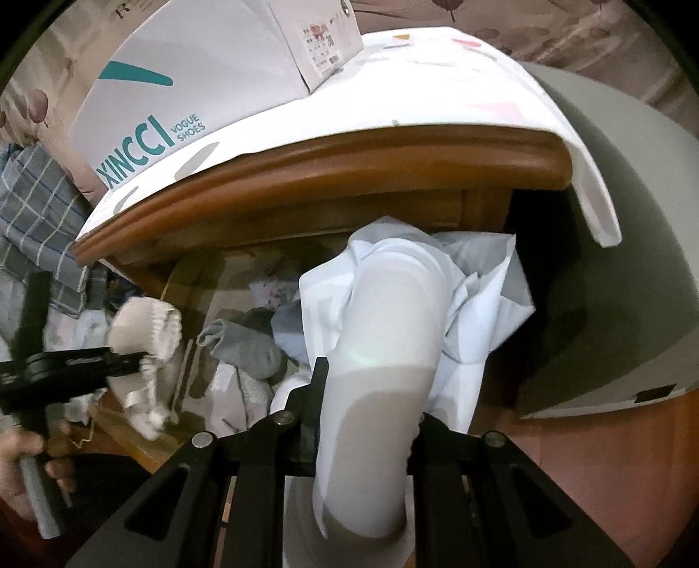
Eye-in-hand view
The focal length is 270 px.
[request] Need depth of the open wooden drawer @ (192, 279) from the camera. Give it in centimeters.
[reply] ~38.1 cm
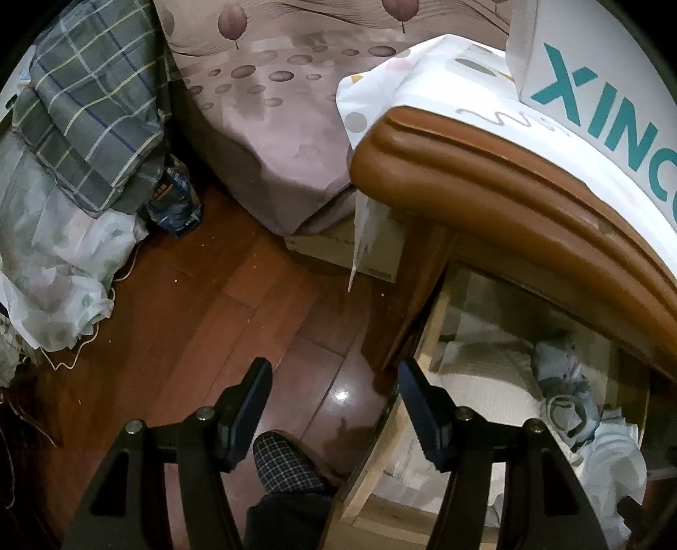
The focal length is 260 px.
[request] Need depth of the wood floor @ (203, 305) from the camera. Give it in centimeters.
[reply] ~63.3 cm
